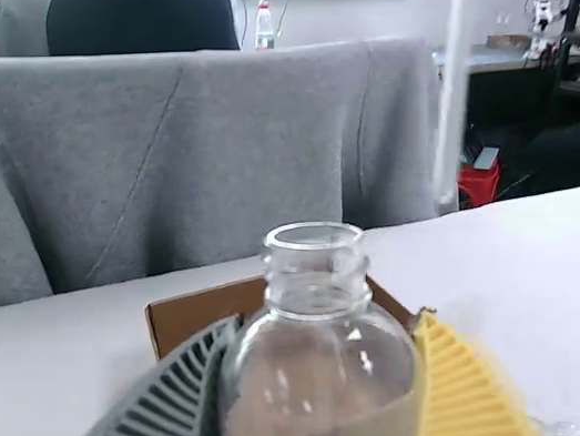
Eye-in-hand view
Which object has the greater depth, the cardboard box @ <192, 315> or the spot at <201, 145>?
spot at <201, 145>
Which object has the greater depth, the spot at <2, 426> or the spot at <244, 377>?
spot at <2, 426>
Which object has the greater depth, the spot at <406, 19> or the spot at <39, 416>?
spot at <406, 19>
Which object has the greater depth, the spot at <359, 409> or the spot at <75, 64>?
spot at <75, 64>
